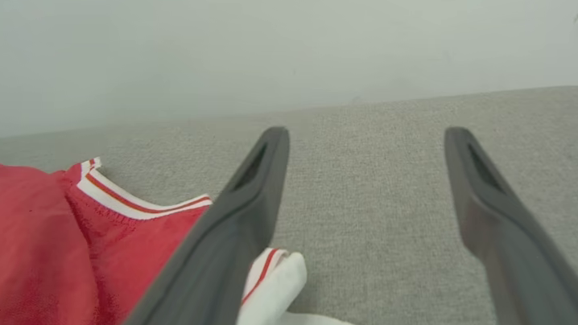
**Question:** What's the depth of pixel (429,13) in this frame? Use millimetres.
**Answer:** around 509 mm

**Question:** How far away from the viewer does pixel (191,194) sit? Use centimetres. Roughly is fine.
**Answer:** around 31 cm

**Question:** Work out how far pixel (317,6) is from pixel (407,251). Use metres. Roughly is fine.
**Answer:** around 0.41 m

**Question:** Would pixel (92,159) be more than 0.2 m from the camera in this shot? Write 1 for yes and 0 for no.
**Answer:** 1

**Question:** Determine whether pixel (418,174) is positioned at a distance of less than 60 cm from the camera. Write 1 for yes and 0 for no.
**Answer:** 1

